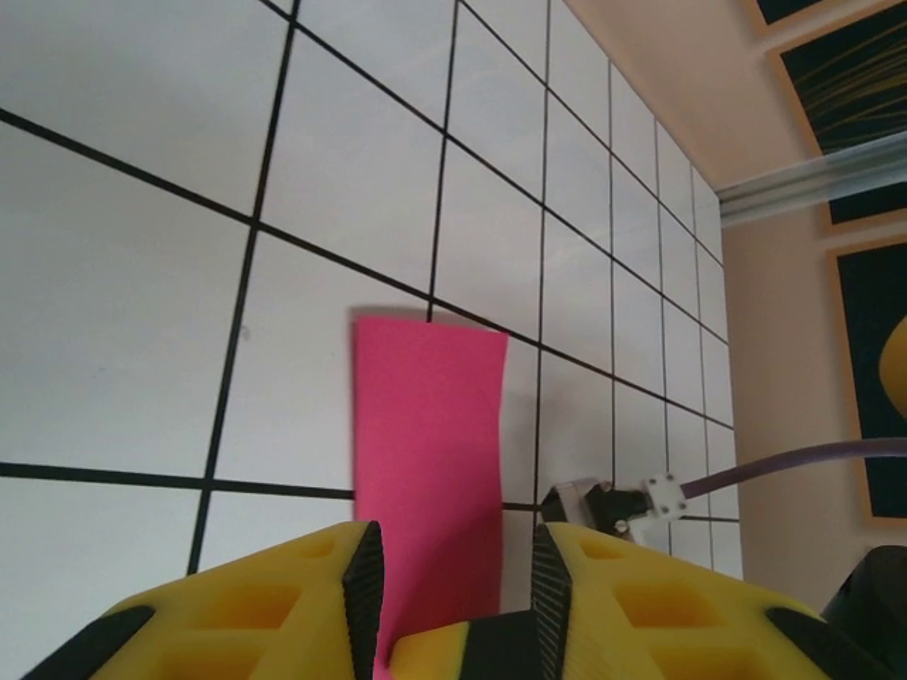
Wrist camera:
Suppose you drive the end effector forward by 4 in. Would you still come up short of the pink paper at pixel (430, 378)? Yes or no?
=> Yes
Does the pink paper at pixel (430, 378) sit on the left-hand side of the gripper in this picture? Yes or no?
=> Yes
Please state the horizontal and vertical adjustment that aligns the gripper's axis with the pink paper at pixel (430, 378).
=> Left: 0.5 in and down: 2.7 in
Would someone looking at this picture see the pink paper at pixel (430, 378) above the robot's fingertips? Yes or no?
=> Yes
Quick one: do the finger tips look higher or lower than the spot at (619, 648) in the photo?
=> Higher
